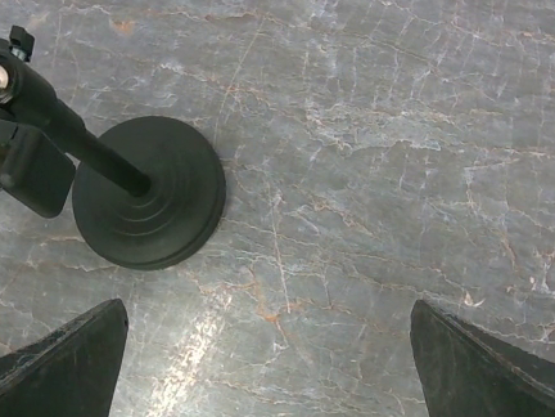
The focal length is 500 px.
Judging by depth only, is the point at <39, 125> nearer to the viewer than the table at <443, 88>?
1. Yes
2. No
1

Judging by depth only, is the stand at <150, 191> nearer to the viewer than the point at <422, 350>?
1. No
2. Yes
1

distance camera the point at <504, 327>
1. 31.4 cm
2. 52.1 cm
1

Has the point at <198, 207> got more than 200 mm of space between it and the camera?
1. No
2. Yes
2

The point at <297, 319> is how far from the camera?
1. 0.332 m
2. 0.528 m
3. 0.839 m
1

